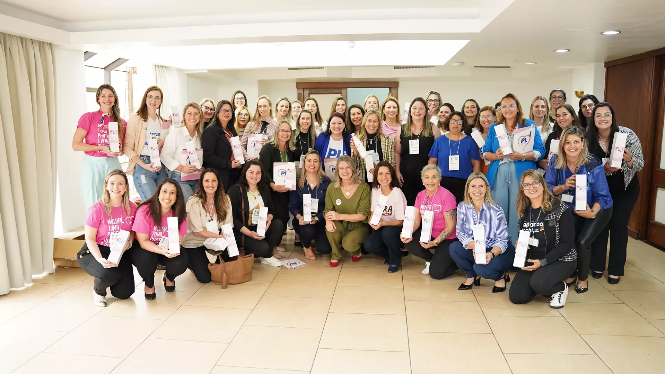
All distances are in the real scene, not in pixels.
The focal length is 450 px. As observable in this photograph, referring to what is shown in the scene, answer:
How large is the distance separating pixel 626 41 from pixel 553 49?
0.81 metres

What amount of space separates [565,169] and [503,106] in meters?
0.88

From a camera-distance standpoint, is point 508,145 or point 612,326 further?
point 508,145

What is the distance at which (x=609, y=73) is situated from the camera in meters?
6.35

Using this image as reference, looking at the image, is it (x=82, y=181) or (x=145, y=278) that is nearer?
(x=145, y=278)

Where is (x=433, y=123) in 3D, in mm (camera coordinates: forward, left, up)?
(5207, -1174, 738)

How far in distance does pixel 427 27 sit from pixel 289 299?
9.65 feet

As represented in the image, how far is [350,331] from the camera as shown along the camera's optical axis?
10.6ft

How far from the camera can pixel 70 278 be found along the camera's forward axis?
436 centimetres

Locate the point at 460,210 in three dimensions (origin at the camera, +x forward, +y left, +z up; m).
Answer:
(4.03, -1.15, -0.21)

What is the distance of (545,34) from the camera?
4633mm

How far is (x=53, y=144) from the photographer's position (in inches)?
173

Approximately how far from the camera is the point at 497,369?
2717 mm

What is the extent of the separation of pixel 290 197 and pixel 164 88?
452cm

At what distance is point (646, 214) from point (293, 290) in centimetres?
459

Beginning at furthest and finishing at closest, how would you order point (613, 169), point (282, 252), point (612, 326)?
point (282, 252)
point (613, 169)
point (612, 326)

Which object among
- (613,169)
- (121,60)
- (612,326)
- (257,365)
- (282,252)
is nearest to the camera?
(257,365)

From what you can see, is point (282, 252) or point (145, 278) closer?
point (145, 278)

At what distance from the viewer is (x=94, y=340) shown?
3.12 m

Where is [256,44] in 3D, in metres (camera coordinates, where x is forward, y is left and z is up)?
(6.96, 1.17, 2.21)

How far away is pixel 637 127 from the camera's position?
18.7 feet

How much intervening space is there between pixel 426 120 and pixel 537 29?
137 cm

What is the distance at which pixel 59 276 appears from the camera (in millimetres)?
4422
